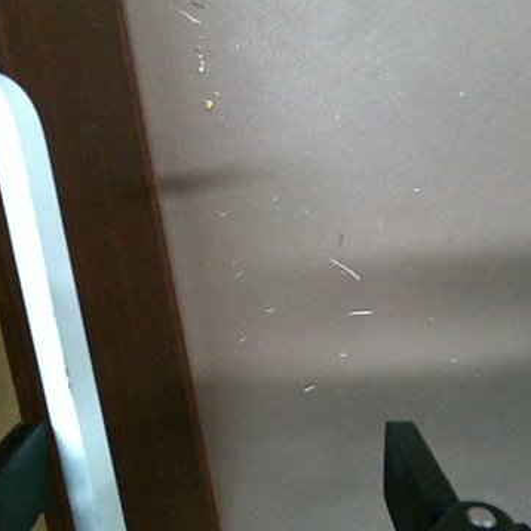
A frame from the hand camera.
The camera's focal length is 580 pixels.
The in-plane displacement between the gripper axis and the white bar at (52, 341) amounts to 3.7 cm to the left and 3.8 cm up.
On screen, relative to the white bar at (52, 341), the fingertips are lower.
